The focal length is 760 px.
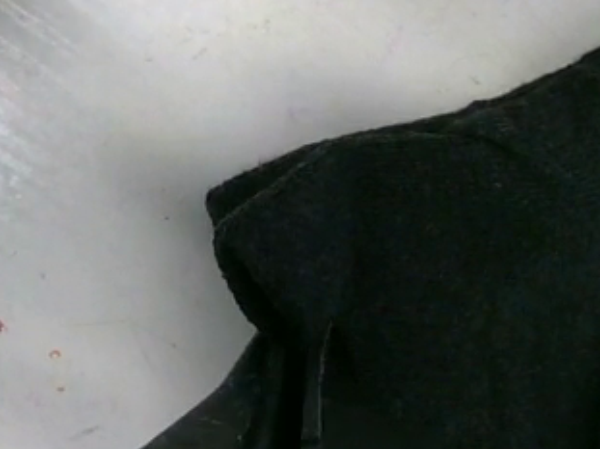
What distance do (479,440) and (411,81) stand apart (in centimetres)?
7.8

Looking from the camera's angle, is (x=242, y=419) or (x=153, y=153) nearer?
(x=242, y=419)

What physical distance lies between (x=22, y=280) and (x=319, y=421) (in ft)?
0.238

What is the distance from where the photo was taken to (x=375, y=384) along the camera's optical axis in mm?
154

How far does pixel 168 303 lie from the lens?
0.147m

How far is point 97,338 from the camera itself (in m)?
0.146

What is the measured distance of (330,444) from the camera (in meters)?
0.087

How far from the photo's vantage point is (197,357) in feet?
0.494

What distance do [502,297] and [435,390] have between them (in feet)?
0.078

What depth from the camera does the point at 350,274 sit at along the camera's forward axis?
0.485 feet

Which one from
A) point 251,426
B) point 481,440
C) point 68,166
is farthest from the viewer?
point 481,440

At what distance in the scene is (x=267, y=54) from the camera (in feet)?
0.451

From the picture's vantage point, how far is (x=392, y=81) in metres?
0.143

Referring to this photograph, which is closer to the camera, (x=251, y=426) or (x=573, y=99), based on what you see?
(x=251, y=426)

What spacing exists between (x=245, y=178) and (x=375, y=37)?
0.115 feet

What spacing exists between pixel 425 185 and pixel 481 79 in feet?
0.075

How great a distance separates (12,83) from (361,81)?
61mm

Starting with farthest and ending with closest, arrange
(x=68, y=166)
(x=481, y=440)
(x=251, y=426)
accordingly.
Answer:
(x=481, y=440)
(x=68, y=166)
(x=251, y=426)

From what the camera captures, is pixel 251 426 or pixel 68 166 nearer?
pixel 251 426

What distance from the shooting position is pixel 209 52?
136mm

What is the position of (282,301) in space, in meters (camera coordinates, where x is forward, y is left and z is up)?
(0.141, 0.003, -0.014)

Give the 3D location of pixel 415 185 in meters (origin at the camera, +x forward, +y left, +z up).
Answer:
(0.146, -0.022, 0.007)

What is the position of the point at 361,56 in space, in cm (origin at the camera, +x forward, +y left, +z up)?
(14.0, -1.1, 3.1)
